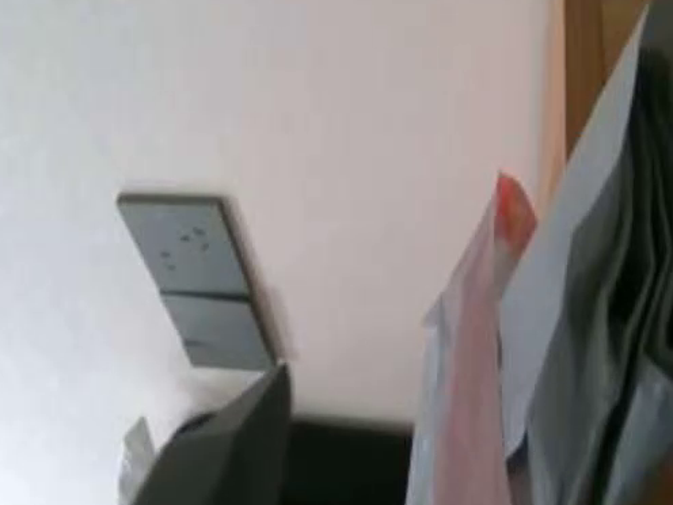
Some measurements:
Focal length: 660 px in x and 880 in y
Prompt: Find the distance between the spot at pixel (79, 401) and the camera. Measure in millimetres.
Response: About 769 mm.

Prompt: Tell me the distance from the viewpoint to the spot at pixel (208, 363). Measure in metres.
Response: About 0.648 m.

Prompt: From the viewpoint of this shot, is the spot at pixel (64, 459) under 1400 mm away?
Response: Yes.

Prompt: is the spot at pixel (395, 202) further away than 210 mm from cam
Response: Yes.

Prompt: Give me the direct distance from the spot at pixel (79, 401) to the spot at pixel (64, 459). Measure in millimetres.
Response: About 145 mm.

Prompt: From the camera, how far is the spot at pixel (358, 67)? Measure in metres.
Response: About 0.400 m.

